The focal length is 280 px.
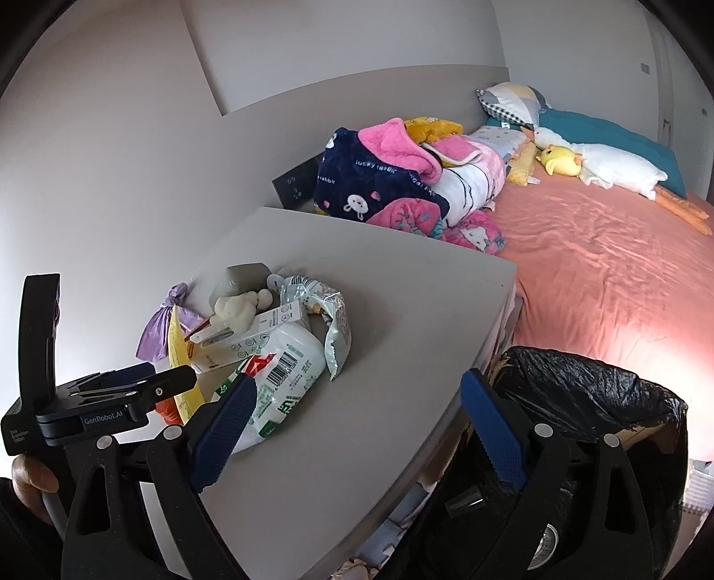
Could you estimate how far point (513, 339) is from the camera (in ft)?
2.15

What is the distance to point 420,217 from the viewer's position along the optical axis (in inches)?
17.24

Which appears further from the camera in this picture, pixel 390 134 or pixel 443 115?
pixel 443 115

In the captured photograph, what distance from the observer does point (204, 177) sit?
0.42 m

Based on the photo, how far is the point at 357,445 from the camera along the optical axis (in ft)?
0.59

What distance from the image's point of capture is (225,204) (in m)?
0.48

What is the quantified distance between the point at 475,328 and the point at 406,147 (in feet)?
1.25

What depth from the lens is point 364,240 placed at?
34.8 centimetres

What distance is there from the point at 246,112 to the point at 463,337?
21.70 inches

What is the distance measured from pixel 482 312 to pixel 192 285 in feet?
1.40

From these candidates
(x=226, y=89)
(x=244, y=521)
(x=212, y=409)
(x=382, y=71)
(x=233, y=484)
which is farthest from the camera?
(x=382, y=71)

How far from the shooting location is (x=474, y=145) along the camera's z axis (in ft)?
2.09

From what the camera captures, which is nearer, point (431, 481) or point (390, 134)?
point (431, 481)

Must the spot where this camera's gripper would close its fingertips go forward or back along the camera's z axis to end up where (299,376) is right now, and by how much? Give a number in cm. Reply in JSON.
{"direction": "forward", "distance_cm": 7.1}

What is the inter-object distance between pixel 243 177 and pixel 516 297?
2.233 feet

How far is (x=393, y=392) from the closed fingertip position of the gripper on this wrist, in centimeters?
8.6

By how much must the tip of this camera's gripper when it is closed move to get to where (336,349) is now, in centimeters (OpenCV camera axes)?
(-1.6, -0.1, 7.1)

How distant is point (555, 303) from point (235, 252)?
709 mm

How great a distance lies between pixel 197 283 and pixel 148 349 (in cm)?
14.5

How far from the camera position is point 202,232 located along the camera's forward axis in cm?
46.1

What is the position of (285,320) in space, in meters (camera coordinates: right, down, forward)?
(-0.066, 0.018, 0.246)

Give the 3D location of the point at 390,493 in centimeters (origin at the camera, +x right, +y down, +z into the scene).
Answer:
(2.3, 13.2, 15.4)

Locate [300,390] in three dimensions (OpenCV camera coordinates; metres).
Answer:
(-0.043, 0.068, 0.198)

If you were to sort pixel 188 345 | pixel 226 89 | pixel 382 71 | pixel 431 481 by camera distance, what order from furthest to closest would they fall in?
pixel 382 71, pixel 226 89, pixel 188 345, pixel 431 481

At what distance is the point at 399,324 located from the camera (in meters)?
0.25

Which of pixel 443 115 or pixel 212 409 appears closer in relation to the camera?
pixel 212 409

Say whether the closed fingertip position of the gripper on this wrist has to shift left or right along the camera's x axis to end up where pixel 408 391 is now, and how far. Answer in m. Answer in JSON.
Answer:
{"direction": "right", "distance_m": 0.038}
